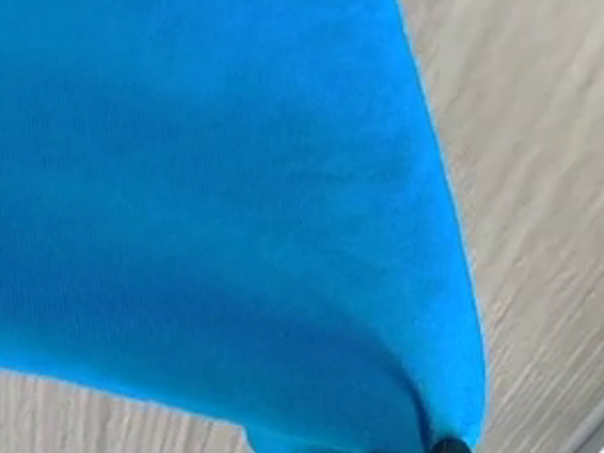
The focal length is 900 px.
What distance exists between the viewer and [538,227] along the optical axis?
0.23 metres

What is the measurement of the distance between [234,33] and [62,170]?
0.121 ft

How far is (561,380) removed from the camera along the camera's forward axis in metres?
0.28

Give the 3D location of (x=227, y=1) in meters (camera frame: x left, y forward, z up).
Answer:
(0.011, 0.144, 0.034)

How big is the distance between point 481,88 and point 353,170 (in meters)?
0.05

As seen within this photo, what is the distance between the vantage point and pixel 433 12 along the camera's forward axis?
17.6cm

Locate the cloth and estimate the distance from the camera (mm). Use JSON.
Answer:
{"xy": [120, 108], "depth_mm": 154}

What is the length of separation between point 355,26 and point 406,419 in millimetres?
64

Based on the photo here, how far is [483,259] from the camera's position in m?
0.23

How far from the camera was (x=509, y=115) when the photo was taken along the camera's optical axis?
0.645 feet

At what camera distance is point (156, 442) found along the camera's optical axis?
278 millimetres

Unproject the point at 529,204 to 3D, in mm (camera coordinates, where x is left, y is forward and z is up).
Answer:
(-56, 219, 6)

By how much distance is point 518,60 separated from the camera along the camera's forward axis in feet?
0.61

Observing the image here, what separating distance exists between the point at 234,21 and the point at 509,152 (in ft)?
0.27

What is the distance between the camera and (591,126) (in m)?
0.20
